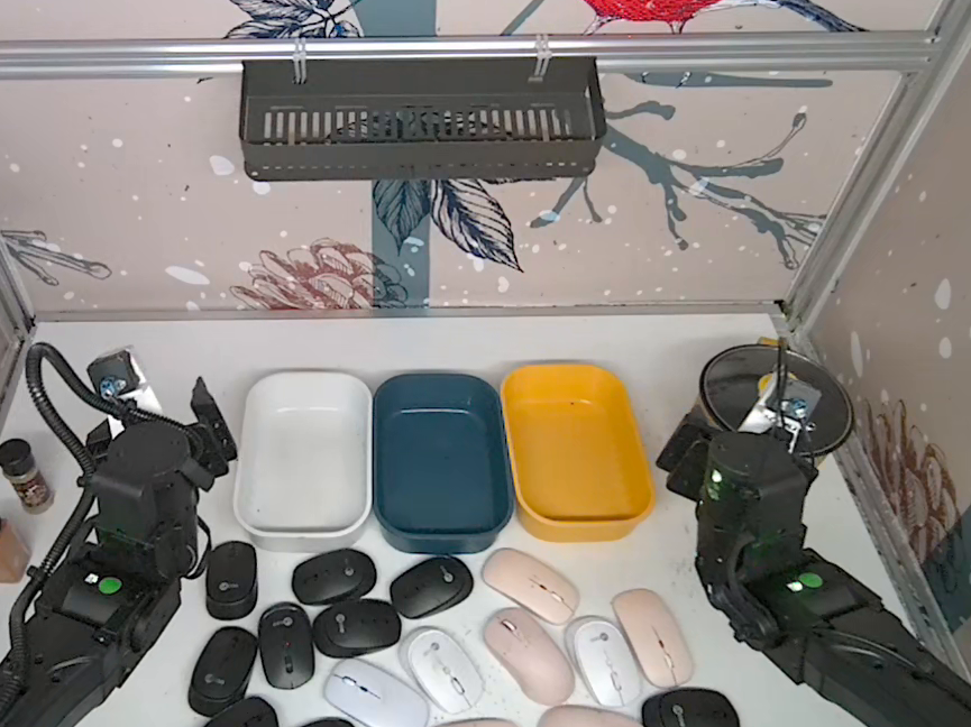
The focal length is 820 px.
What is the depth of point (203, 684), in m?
0.852
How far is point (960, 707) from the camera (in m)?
0.494
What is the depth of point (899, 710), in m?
0.512
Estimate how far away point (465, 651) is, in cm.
88.8
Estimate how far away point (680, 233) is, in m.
1.187
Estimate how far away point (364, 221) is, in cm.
116.4
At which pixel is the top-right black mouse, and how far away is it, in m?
(437, 585), 0.925 m
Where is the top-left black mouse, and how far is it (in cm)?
(232, 564), 95.5 cm
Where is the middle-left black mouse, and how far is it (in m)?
(226, 659), 0.876 m
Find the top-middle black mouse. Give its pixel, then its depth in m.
(338, 573), 0.928 m
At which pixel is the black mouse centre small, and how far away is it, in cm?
(289, 653), 87.2 cm
